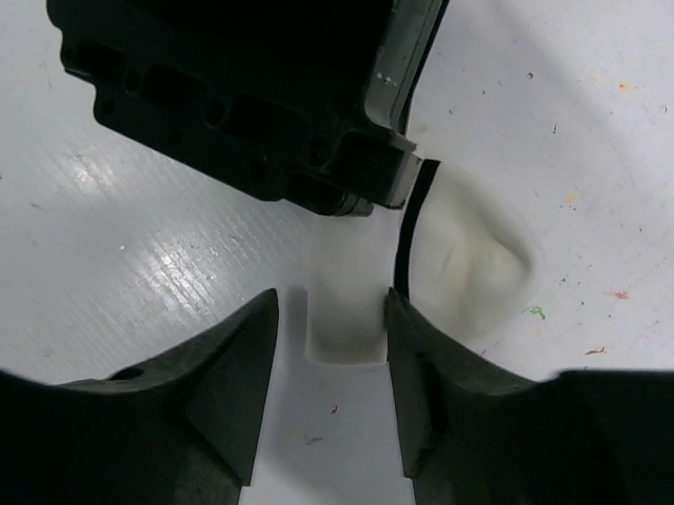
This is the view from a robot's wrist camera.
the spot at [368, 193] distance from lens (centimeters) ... 6
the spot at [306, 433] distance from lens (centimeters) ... 17
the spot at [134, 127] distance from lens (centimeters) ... 8
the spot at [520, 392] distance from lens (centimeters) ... 4
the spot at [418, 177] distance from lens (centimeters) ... 17
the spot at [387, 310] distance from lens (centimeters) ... 16
